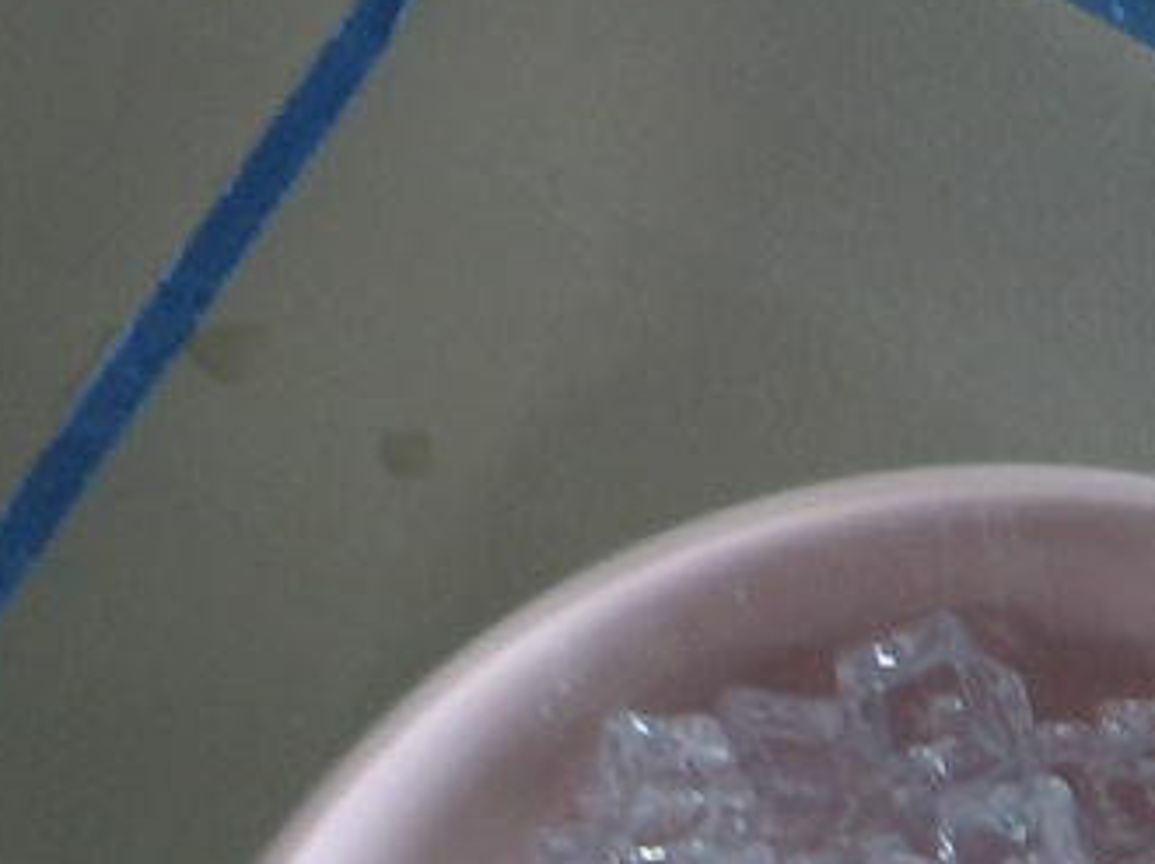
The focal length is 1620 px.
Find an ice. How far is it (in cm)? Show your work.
Pixel: (943, 708)
Edges: (909, 630), (969, 779)
Span in the image = sqrt((969 - 909)^2 + (779 - 630)^2) = 161 px
Real span: about 2.3 cm
Depth = focal length * real span / span in the image = 1620 * 2.3 / 161 = 23.1 cm
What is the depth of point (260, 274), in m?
0.286
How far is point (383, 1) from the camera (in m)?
0.296
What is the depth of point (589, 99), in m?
0.292
